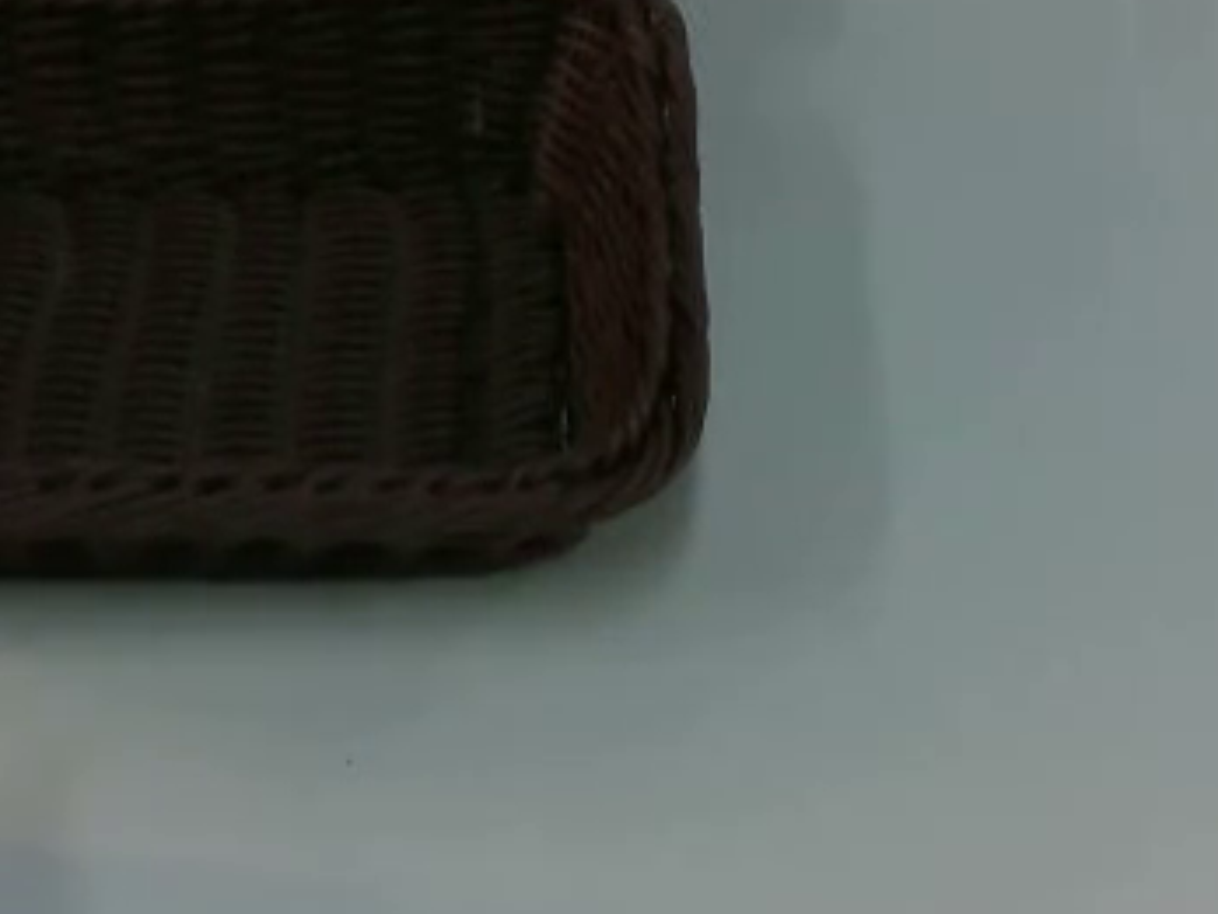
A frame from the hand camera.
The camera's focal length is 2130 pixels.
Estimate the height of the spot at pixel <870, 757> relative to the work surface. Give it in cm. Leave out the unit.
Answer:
0.0
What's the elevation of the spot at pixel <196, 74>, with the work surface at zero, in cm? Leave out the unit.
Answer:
4.1
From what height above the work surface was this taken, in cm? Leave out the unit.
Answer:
39.0
